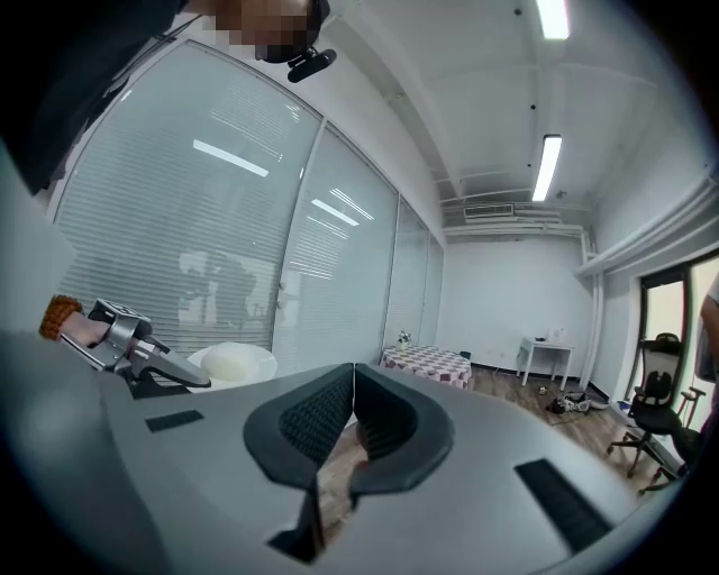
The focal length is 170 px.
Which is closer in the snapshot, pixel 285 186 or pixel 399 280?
pixel 285 186

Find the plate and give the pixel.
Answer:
[261,364]

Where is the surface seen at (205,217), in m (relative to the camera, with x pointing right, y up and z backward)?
(-0.657, 0.290, -0.560)

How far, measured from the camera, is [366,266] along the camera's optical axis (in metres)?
1.40

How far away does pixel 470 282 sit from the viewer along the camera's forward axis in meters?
3.25

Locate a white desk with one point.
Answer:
(549,344)

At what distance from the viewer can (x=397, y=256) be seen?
1.80m

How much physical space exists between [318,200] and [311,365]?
1.06 meters

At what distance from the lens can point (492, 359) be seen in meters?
2.75

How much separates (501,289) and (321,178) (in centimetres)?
376.3

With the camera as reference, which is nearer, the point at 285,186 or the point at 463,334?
the point at 285,186

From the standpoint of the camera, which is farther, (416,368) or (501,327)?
(501,327)

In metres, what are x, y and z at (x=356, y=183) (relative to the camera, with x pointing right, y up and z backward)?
(-0.002, 0.822, -1.267)

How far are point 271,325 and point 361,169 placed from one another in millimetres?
1389

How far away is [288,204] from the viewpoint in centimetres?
85.5

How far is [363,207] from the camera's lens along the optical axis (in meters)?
1.34

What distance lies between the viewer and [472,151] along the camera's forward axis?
1.90m

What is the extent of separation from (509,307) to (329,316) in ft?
11.83

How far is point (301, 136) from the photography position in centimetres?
85.1
